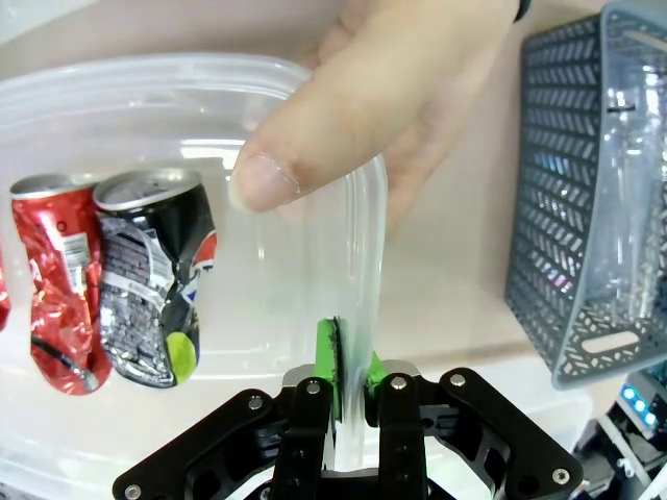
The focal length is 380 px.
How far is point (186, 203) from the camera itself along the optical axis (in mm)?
157

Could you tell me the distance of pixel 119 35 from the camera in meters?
0.248

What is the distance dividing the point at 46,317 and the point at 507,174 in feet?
1.218

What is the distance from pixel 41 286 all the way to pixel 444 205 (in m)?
0.313

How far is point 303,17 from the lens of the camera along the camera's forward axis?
0.258m

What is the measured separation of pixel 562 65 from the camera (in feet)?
0.722

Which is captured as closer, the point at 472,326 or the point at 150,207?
the point at 150,207

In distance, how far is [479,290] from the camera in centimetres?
36.6

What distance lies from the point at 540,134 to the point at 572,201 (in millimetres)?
70

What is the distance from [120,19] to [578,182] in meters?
0.388

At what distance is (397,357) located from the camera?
1.285ft

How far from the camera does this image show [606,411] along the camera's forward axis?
485mm

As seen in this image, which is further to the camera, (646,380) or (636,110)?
(646,380)

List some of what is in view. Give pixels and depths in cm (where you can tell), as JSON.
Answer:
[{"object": "clear bottle", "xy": [625, 197]}, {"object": "darker can", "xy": [156, 276], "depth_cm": 15.4}]

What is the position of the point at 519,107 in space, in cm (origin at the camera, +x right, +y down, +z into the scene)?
(16.8, -13.6, 29.7)

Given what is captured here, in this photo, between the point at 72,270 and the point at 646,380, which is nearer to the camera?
the point at 72,270

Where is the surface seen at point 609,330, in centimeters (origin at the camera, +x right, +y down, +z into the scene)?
(29.3, 7.7, 32.4)

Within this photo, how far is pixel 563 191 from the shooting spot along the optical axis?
0.817 feet
